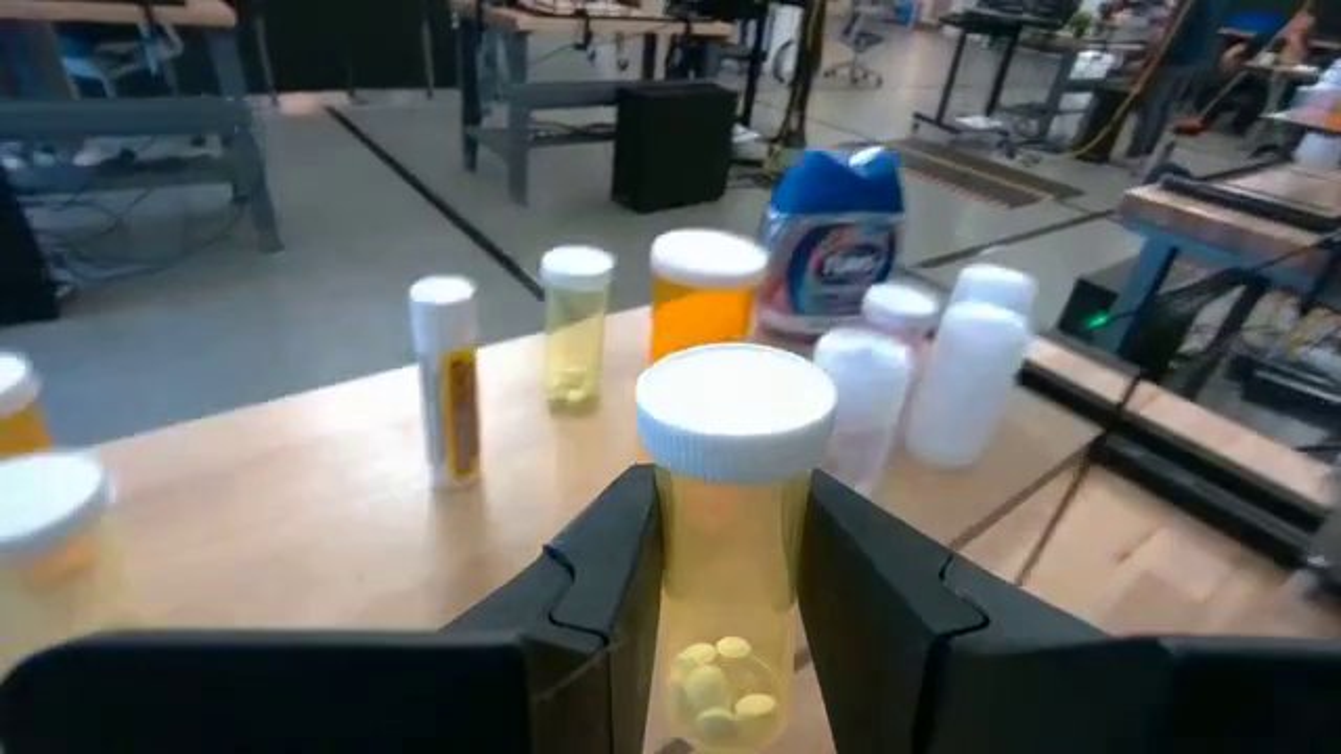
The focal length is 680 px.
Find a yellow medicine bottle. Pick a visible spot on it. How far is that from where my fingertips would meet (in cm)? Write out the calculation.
Where the fingertips would meet: pixel (737, 501), depth ≈ 11.0 cm
Yellow medicine bottle: pixel (709, 262), depth ≈ 25.8 cm
Forward = object depth − fingertip depth = 25.8 − 11.0 = 14.8 cm
Right of the fingertips ≈ 0.3 cm
Down from the fingertips ≈ -6.4 cm
Total distance = √(forward² + right² + down²) = √(14.8² + 0.3² + (-6.4)²) = 16.1 cm
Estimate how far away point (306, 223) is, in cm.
282.6
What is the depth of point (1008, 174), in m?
4.35
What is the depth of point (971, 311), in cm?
25.8
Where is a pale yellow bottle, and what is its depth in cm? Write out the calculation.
Pixel: (575, 264)
Edge pixels: (577, 246), (577, 411)
Size in pixels = 411 − 246 = 165 px
Real size ≈ 6.8 cm
Distance from the camera = focal length × real size ÷ size in pixels = 680 × 6.8 ÷ 165 = 28.0 cm
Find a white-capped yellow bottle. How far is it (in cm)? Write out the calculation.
Pixel: (445, 323)
Edge pixels: (421, 383), (477, 379)
Size in pixels = √((477 − 421)² + (383 − 379)²) = 56 px
Real size ≈ 1.7 cm
Distance from the camera = focal length × real size ÷ size in pixels = 680 × 1.7 ÷ 56 = 20.6 cm
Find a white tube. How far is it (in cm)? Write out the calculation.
Pixel: (975, 359)
Edge pixels: (936, 466), (995, 307)
Size in pixels = √((995 − 936)² + (466 − 307)²) = 170 px
Real size ≈ 6.8 cm
Distance from the camera = focal length × real size ÷ size in pixels = 680 × 6.8 ÷ 170 = 27.2 cm
